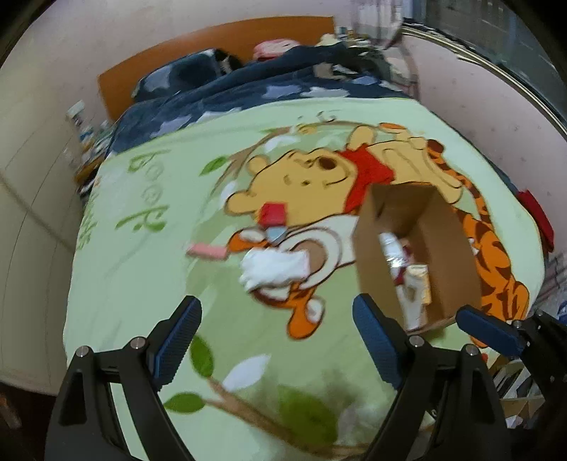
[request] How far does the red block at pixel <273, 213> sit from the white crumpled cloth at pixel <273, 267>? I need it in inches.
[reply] about 5.0 inches
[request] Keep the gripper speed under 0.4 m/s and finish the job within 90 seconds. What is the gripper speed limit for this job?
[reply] The gripper speed must stay under 0.4 m/s.
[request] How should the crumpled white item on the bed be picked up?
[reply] Pinch a raised fold gently.
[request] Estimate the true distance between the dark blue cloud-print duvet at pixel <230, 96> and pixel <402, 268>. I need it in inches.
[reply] about 41.9 inches
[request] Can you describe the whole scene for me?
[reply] A bed is covered with a pale green sheet printed with cartoon characters and leaves, with dark blue bedding bunched up near the headboard. A few small things and an open cardboard box lie on the sheet. Dark gripper fingers show along the bottom of the view.
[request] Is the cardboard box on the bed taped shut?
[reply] No, the cardboard box is open at the top.
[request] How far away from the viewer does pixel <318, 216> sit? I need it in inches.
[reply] about 19.0 inches
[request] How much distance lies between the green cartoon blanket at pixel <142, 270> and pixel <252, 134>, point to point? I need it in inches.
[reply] about 21.3 inches
